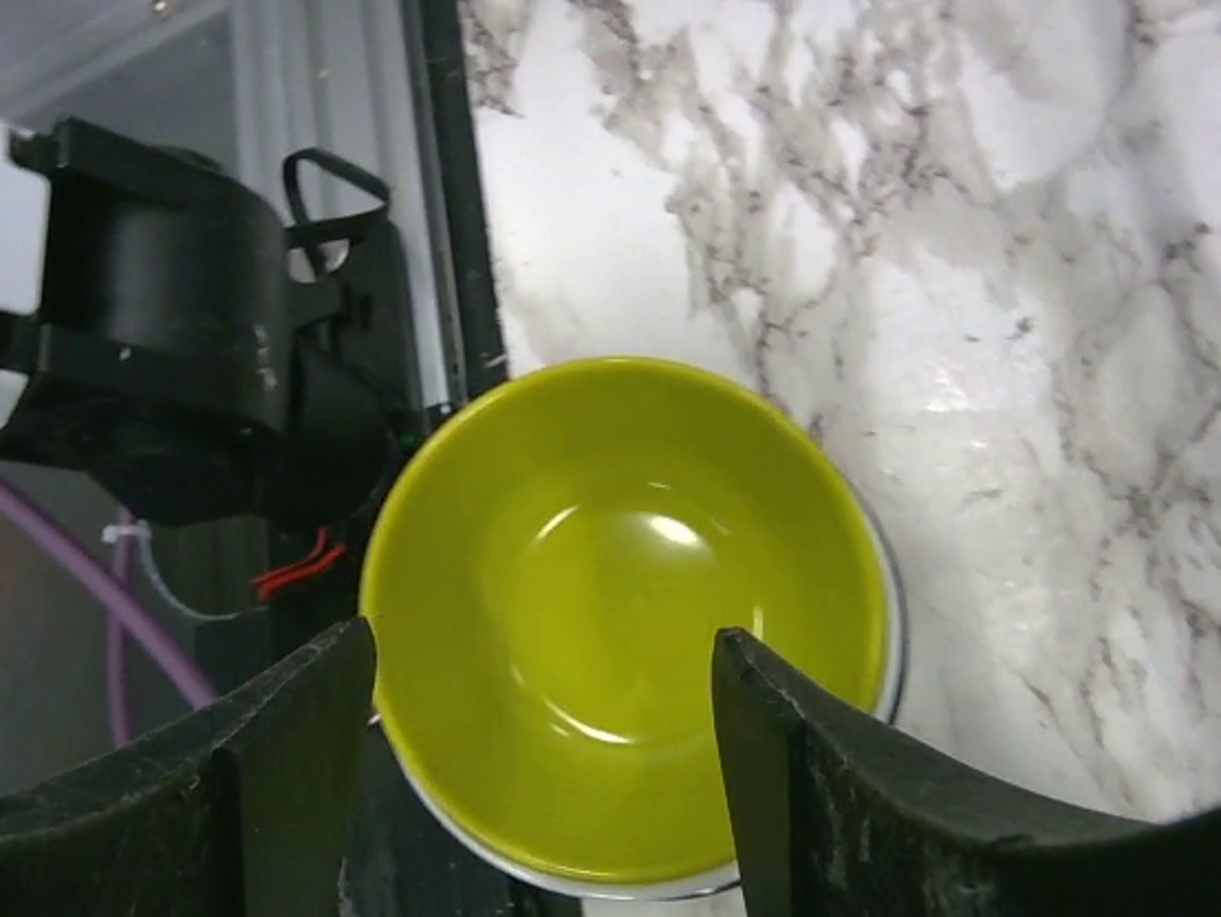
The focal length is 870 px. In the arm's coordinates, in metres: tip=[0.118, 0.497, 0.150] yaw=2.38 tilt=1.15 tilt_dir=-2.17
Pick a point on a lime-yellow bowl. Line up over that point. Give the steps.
Lime-yellow bowl: pixel (631, 574)
Spot straight below the gripper: (660, 686)
Offset right in the image ≈ -0.006 m
Offset up in the image ≈ 0.030 m
Image right, in the arm's axes = (cos(yaw), sin(yaw)) = (cos(2.38), sin(2.38)) = (-0.724, 0.690)
Image up, in the arm's axes = (-sin(yaw), cos(yaw)) = (-0.690, -0.724)
Move = offset right * image right + offset up * image up = -0.006 * (-0.724, 0.690) + 0.030 * (-0.690, -0.724) = (-0.016, -0.026) m
Goal = tip + move = (0.118, 0.497) + (-0.016, -0.026) = (0.102, 0.471) m
Distance to move = sqrt((-0.016)^2 + (-0.026)^2) = 0.031 m
Already lined up (within 0.02 m)? 0.031 >= 0.02, so no
